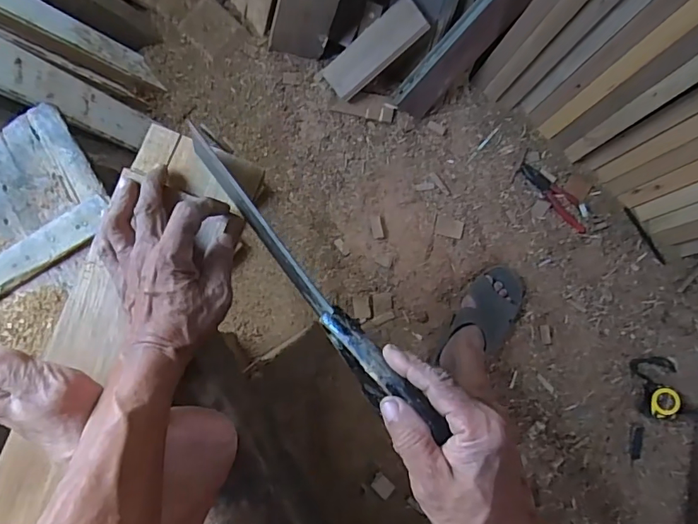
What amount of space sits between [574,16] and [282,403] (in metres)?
0.79

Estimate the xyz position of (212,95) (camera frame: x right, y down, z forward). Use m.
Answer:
(-0.293, -0.359, 1.029)

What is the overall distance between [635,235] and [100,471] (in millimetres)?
1080

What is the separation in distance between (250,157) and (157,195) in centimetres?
65.4

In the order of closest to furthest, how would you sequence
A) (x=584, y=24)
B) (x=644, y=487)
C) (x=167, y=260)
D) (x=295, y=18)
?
(x=167, y=260), (x=584, y=24), (x=295, y=18), (x=644, y=487)

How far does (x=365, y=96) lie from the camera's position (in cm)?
103.5

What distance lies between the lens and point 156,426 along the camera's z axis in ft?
1.14

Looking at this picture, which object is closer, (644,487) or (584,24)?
(584,24)

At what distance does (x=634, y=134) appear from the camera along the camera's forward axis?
3.005 ft

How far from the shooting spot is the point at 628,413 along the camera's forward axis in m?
1.03

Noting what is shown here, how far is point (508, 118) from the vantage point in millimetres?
1056

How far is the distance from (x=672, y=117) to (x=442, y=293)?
21.09 inches

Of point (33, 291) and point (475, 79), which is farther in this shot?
point (475, 79)

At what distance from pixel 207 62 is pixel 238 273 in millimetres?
457

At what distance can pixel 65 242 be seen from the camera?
47.2cm

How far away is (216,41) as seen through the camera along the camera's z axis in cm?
101.7

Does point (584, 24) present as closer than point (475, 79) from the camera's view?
Yes

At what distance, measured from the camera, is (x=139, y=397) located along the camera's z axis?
1.125 ft

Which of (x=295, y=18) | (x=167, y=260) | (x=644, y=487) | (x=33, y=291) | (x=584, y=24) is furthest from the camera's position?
(x=644, y=487)

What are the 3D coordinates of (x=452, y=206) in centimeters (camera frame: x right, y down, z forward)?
(23.1, -12.5, 107.1)

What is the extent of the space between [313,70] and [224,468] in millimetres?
851

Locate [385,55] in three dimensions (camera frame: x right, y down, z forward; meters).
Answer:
(0.075, -0.418, 0.971)

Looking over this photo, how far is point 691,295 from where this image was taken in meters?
1.02
